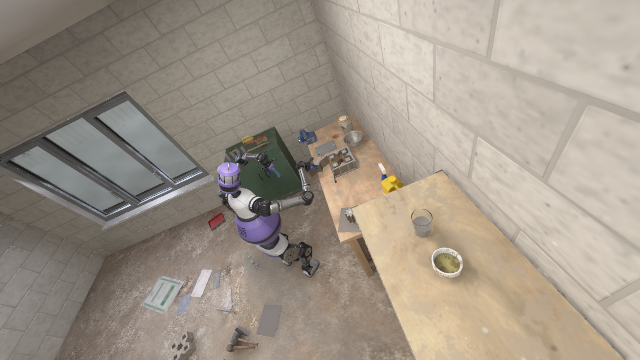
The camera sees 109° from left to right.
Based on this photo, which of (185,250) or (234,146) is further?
(185,250)

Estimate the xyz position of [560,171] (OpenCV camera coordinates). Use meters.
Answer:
(0.520, -0.018, 0.498)

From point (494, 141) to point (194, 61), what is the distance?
280.1 centimetres

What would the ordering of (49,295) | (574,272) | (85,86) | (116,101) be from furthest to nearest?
(49,295), (116,101), (85,86), (574,272)

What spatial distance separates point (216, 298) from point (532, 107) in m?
3.22

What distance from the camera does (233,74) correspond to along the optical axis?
2.60 metres

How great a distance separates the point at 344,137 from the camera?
7.545 ft

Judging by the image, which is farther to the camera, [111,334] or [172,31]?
[111,334]

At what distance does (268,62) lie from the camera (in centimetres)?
260.0

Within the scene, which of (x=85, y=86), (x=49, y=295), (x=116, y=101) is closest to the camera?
(x=85, y=86)

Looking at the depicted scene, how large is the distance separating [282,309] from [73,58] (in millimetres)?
3199

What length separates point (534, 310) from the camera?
635mm

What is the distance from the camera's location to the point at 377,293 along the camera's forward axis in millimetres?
2173

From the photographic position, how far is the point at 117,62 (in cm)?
230.0

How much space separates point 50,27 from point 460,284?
297.2 centimetres

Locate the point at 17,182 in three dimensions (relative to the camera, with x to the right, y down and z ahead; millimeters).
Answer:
(-3768, 31, 2864)

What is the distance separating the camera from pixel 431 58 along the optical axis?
775 millimetres

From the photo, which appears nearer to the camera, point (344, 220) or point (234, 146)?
point (344, 220)

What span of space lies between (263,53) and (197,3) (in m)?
0.70

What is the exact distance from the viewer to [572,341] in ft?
1.89

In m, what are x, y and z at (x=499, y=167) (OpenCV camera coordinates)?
(0.529, -0.037, 0.678)

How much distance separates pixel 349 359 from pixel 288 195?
2.10 m

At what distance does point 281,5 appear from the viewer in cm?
229.0
